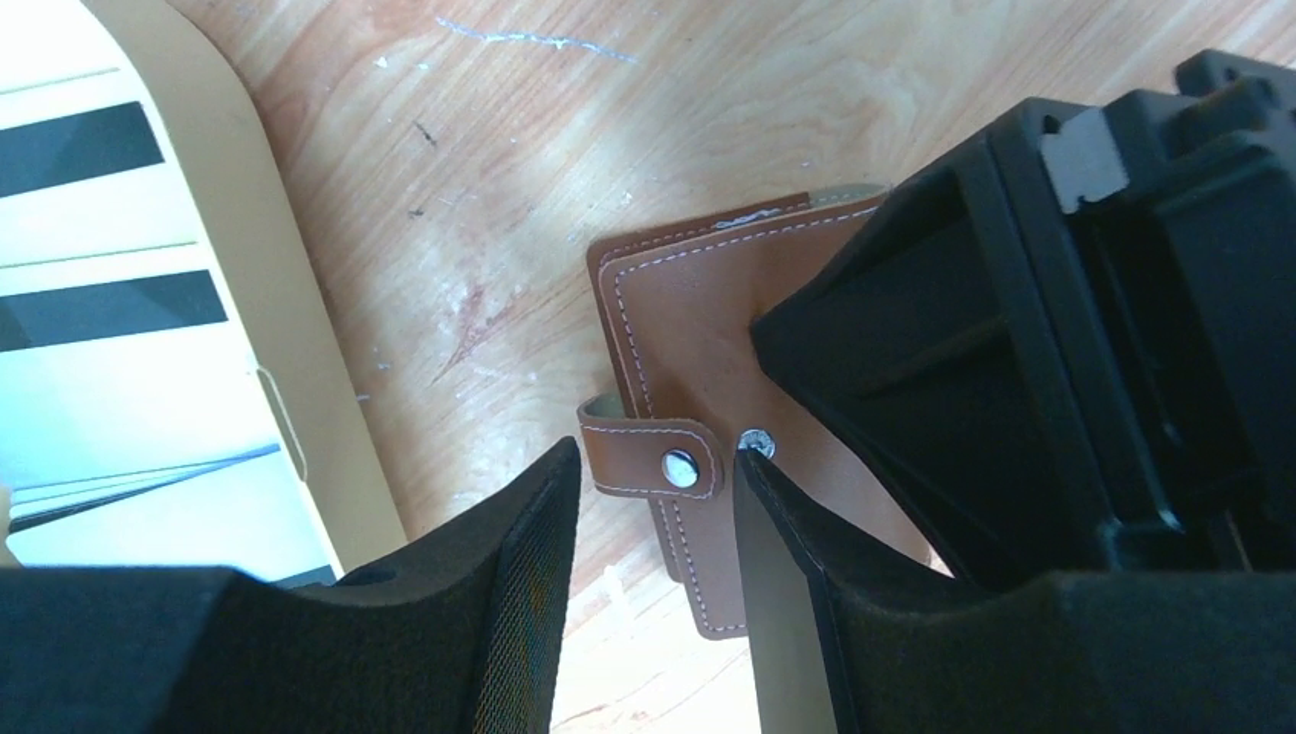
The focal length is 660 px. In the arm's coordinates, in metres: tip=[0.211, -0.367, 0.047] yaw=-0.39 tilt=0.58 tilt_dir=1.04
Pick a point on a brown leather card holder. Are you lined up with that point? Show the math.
Brown leather card holder: pixel (690, 276)
Spot straight below the gripper: (654, 445)
Error right in the image ≈ 0.008 m
Error up in the image ≈ 0.039 m
Image right, in the arm's axes = (cos(yaw), sin(yaw)) = (cos(-0.39), sin(-0.39)) = (0.925, -0.380)
Image up, in the arm's axes = (-sin(yaw), cos(yaw)) = (0.380, 0.925)
Move = error right × image right + error up × image up = 0.008 × (0.925, -0.380) + 0.039 × (0.380, 0.925) = (0.022, 0.033) m
Target = tip + move = (0.211, -0.367) + (0.022, 0.033) = (0.233, -0.334) m
Distance to move = √(0.022² + 0.033²) = 0.040 m
Lined up (within 0.02 m)? 0.040 ≥ 0.02, so no
